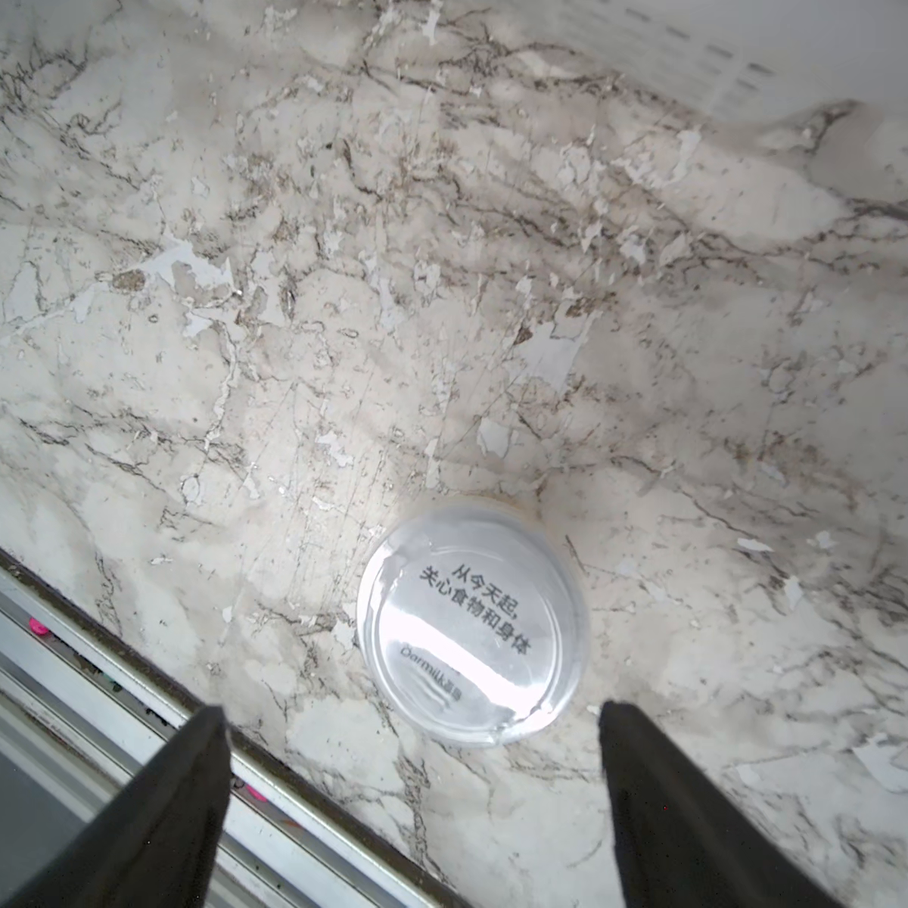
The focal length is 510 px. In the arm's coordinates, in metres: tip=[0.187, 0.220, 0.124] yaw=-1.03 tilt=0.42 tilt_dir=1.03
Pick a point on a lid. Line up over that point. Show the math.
Lid: pixel (472, 610)
Where the gripper would land: (448, 606)
Error right in the image ≈ 0.008 m
Error up in the image ≈ 0.000 m
Image right, in the arm's axes = (cos(yaw), sin(yaw)) = (cos(-1.03), sin(-1.03)) = (0.515, -0.857)
Image up, in the arm's axes = (-sin(yaw), cos(yaw)) = (0.857, 0.515)
Move = error right × image right + error up × image up = 0.008 × (0.515, -0.857) + 0.000 × (0.857, 0.515) = (0.004, -0.007) m
New position = tip + move = (0.187, 0.220) + (0.004, -0.007) = (0.191, 0.213) m
Distance to move = √(0.004² + (-0.007)²) = 0.008 m
Lined up before the move (within 0.02 m)? 0.008 < 0.02, so yes
